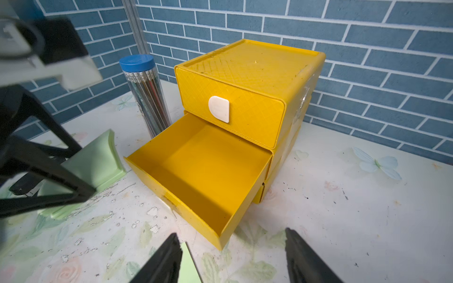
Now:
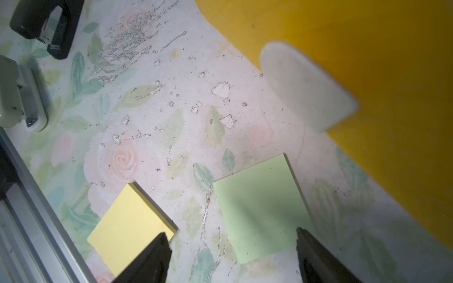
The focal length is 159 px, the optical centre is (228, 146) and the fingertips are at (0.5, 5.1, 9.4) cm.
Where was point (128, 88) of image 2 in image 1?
[87, 218]
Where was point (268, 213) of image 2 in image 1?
out of view
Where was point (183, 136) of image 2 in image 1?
[123, 244]
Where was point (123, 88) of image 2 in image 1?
[83, 219]
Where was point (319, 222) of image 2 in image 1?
[206, 280]
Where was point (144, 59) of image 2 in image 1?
[104, 199]
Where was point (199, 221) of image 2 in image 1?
out of view
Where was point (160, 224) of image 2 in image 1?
out of view
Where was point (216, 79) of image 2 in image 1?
[150, 206]
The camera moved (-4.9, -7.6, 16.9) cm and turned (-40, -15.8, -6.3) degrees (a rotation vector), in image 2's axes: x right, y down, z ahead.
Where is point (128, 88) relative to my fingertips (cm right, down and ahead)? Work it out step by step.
Same point in image 1: (87, 218)
Lens distortion: small, but non-square pixels can throw off triangulation
Estimated depth ≈ 20.7 cm
Right of the camera ≈ -13.0 cm
Down from the camera ≈ -7.1 cm
From the fingertips = (right, down, depth) - fingertips = (-13.0, -7.1, 20.7) - (0.5, 5.1, 9.4) = (-13.5, -12.2, 11.3) cm
Would the fingertips close on that exact spot? no
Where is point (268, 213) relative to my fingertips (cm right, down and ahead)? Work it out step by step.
Same point in image 1: out of view, so can't triangulate
Estimated depth ≈ 15.5 cm
Right of the camera ≈ 3.9 cm
Down from the camera ≈ 6.1 cm
From the fingertips = (right, down, depth) - fingertips = (3.9, 6.1, 15.5) - (0.5, 5.1, 9.4) = (3.4, 1.0, 6.1) cm
Would the fingertips close on that exact spot? no
